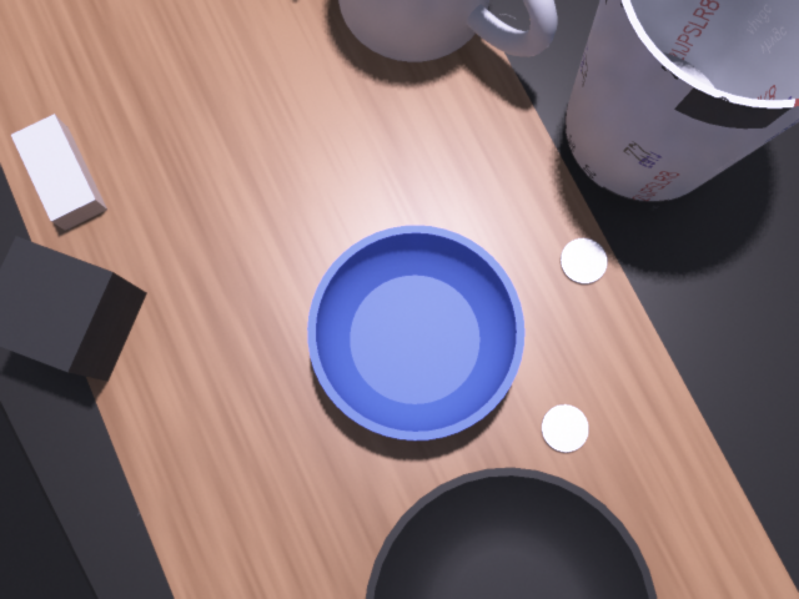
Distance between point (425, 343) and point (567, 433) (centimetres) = 6.7 cm
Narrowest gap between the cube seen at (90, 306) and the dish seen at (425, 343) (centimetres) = 7.2 cm
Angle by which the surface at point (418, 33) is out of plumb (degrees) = 0°
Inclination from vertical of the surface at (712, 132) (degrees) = 4°
